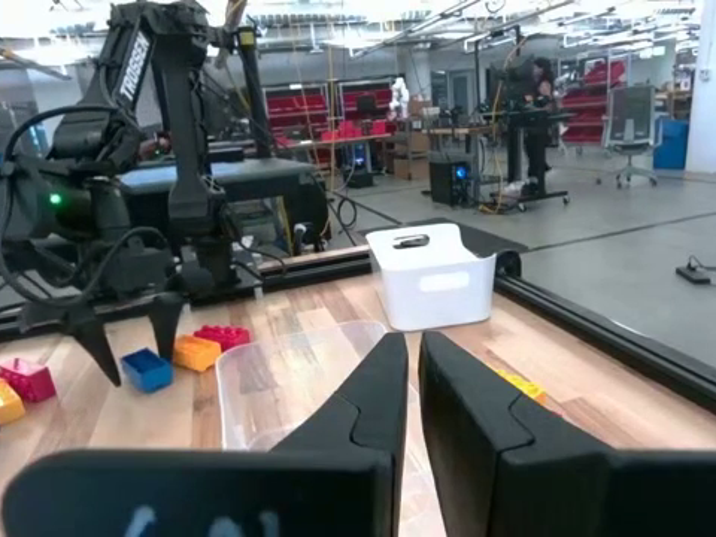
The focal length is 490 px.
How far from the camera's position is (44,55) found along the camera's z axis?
4.070m

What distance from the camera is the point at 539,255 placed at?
11.517ft

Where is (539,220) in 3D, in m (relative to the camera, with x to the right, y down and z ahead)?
(1.628, -0.434, 4.334)

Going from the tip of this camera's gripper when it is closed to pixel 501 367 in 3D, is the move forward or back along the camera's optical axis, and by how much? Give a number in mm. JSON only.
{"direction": "forward", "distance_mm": 359}

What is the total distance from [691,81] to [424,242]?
5354 mm

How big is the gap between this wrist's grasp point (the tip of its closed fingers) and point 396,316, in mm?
463

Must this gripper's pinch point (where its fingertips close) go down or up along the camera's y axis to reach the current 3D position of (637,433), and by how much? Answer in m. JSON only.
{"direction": "down", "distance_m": 0.106}

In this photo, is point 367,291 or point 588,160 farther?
point 588,160

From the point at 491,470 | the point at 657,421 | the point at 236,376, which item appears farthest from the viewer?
the point at 236,376

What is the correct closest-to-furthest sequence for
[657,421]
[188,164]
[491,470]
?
[491,470], [657,421], [188,164]

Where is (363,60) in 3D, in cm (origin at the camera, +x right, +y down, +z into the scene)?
(5.0, -199.6, 466.8)

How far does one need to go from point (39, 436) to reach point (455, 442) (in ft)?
1.538

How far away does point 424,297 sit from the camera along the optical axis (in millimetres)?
562

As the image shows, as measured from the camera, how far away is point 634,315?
2471mm

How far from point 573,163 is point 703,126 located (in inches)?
47.16

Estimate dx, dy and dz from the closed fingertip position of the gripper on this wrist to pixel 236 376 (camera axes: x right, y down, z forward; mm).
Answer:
(-136, 91, 387)

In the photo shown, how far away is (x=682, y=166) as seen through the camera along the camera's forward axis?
16.376ft

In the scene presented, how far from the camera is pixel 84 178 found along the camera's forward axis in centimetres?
48.0

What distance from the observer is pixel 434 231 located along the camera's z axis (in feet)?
2.416

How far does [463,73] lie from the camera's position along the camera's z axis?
4694mm

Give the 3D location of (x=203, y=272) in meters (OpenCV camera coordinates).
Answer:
(-0.177, 0.005, 0.559)

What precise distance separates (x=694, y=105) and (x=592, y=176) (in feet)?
3.613

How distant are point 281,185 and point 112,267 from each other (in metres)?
0.808

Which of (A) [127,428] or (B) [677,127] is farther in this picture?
(B) [677,127]

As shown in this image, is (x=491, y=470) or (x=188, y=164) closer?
(x=491, y=470)

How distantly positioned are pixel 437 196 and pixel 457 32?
1606 mm

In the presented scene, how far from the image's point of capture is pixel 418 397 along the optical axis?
423 mm
